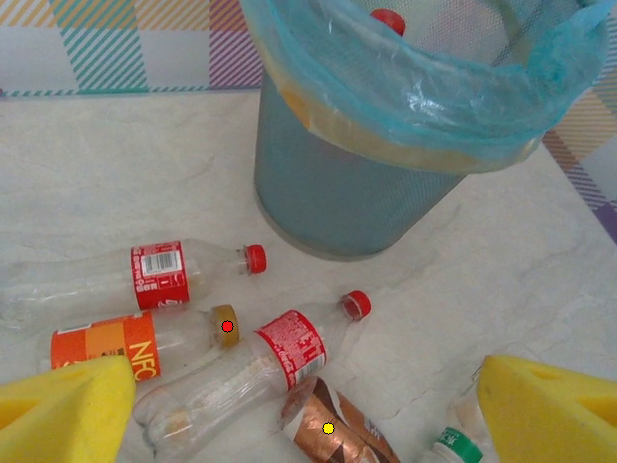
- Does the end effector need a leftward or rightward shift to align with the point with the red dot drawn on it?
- Left.
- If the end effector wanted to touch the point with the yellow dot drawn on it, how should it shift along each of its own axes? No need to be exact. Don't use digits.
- Right by twenty millimetres / down by two hundred five millimetres / forward by one hundred thirty-seven millimetres.
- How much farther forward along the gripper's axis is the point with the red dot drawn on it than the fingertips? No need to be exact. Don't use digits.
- Two hundred seven millimetres.
